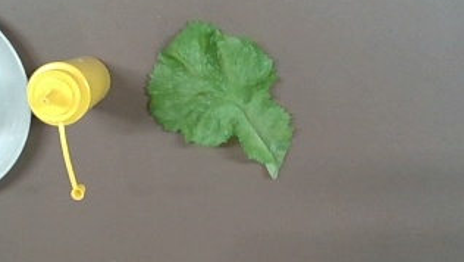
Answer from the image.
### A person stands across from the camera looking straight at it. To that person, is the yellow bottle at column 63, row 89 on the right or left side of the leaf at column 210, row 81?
right

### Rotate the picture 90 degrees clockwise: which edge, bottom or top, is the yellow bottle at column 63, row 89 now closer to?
top

